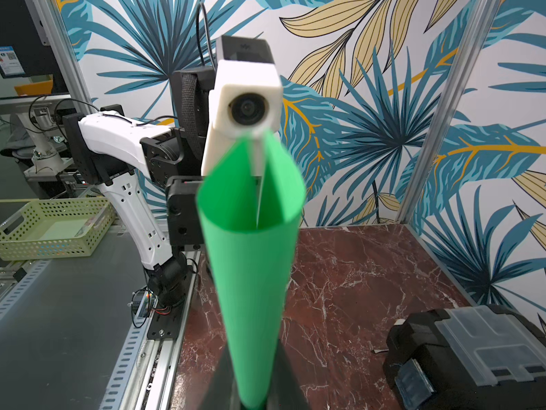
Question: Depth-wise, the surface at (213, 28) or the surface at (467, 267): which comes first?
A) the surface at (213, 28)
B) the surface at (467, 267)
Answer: A) the surface at (213, 28)

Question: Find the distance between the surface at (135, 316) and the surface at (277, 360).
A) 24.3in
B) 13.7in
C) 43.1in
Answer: A) 24.3in

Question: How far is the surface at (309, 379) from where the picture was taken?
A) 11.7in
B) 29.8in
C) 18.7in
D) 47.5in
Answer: C) 18.7in

